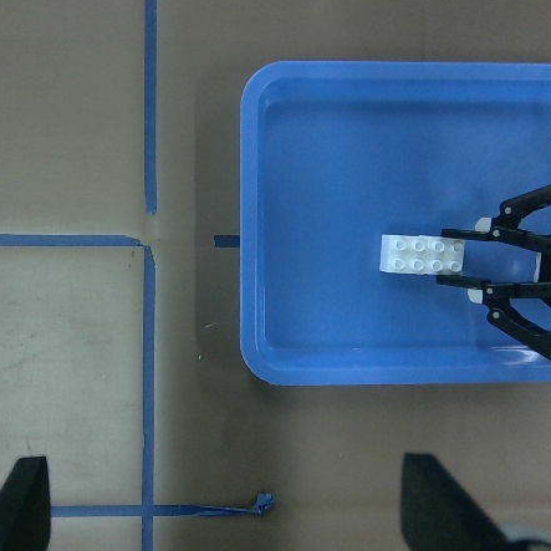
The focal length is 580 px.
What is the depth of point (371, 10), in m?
0.48
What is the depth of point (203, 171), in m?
0.49
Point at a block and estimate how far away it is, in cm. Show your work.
Position in the image: (423, 253)
Opposite edges: (381, 253), (463, 257)
Size in pixels = √((463 - 381)² + (257 - 253)²) = 82 px
Physical size ≈ 6.7 cm
Depth = focal length · physical size / size in pixels = 580 · 6.7 / 82 = 47.4 cm
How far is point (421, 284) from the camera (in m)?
0.51
